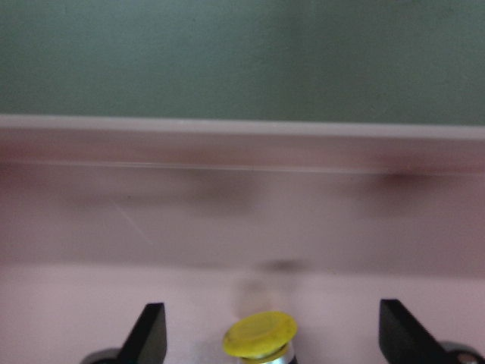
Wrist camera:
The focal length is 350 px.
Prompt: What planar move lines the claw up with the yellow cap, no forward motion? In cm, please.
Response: 0.4 cm left; 1.7 cm down

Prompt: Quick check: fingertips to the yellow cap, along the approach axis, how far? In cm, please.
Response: 1.0 cm

